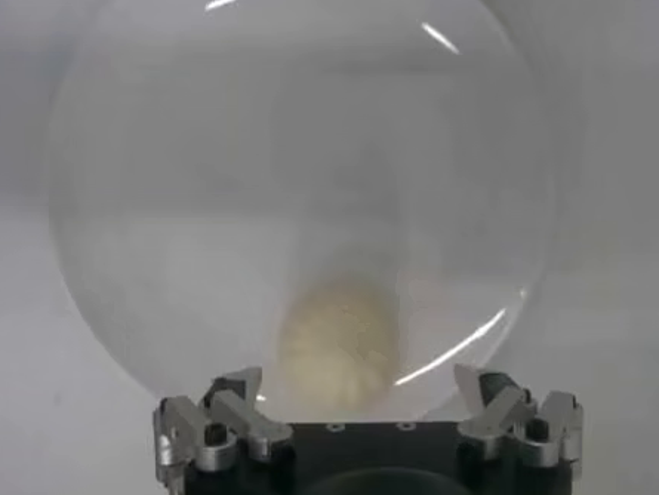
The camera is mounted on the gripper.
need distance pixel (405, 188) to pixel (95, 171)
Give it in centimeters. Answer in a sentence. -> The straight-line distance between pixel (405, 188) and pixel (95, 171) is 19.3 centimeters.
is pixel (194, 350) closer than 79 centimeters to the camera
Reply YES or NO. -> YES
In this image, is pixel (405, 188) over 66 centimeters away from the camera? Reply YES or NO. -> NO
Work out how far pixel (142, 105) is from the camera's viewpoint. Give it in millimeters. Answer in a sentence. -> In camera coordinates, pixel (142, 105) has a depth of 303 millimeters.
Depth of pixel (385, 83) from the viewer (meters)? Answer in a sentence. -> The depth of pixel (385, 83) is 0.317 meters.
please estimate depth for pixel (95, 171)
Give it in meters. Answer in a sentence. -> From the lens, pixel (95, 171) is about 0.301 meters away.
